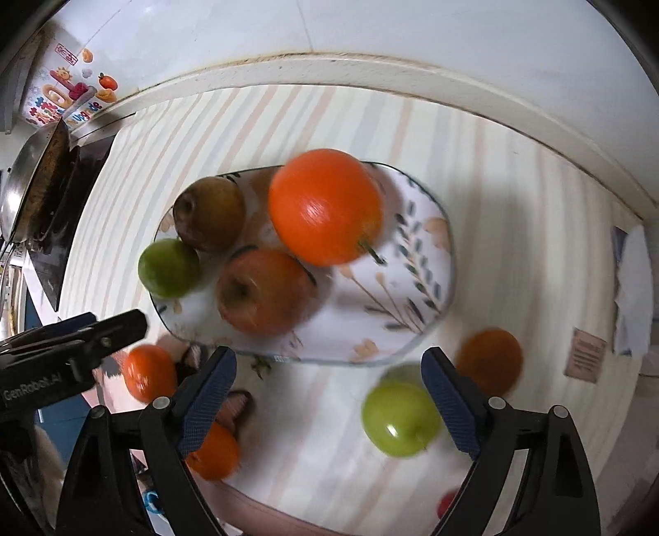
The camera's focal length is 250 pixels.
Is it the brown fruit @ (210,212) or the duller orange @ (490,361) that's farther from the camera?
The brown fruit
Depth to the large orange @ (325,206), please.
13.3 centimeters
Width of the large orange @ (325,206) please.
6.7 centimeters
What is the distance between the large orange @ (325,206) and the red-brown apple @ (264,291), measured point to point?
5.9 centimeters
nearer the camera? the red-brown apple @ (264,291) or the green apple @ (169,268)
The red-brown apple
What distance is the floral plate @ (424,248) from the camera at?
17.9 centimeters
